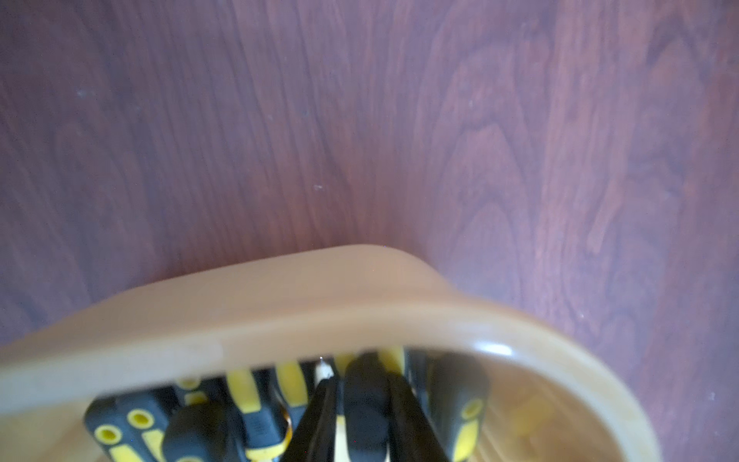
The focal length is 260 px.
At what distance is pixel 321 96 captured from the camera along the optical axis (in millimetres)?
84

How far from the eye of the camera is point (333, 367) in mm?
96

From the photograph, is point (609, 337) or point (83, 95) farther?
point (609, 337)

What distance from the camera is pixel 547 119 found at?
91mm

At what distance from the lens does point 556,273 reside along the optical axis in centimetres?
10.7

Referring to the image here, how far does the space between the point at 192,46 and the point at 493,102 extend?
98 millimetres

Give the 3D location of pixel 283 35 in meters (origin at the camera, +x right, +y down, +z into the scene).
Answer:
(-0.025, -0.058, 0.079)

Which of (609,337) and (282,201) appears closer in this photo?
(282,201)

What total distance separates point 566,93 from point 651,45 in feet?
0.097

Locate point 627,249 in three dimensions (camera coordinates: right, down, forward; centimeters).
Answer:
(10.9, 0.5, 10.6)

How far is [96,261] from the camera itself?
9.4 centimetres

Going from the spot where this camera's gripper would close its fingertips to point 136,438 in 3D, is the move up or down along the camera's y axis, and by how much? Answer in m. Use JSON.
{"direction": "down", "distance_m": 0.018}

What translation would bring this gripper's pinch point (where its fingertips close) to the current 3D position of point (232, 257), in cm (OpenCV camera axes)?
(-4.9, -4.3, 0.1)

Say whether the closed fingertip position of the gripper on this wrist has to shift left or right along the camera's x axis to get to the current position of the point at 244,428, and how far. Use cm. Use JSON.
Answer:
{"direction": "left", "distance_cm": 4.6}

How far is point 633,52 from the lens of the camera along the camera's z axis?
87 millimetres

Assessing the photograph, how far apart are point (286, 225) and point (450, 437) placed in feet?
0.283

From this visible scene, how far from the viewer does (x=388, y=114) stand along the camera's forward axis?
8.7 cm

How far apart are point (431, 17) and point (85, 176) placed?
0.123 meters

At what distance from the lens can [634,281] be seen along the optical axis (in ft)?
0.362

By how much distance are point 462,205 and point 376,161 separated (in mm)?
36

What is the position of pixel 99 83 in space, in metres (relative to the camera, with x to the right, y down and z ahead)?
(-0.082, -0.045, 0.080)

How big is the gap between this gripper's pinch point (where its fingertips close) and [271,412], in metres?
0.037

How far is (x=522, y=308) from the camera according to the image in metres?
0.111
